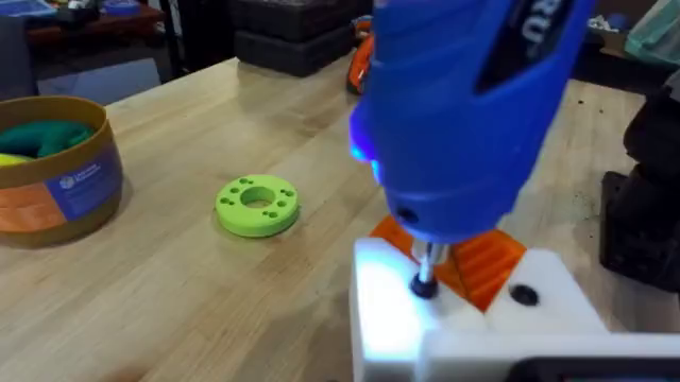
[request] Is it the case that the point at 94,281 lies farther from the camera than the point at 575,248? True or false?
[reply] false
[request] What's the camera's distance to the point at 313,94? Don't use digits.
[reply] sixty-nine centimetres
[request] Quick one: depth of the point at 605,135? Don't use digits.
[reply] sixty-three centimetres
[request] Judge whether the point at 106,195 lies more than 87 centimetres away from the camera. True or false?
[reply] false
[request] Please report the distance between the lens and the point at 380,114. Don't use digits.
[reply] eleven centimetres
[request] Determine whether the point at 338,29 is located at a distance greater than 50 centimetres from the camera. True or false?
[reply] true
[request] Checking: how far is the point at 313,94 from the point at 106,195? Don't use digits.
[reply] forty centimetres
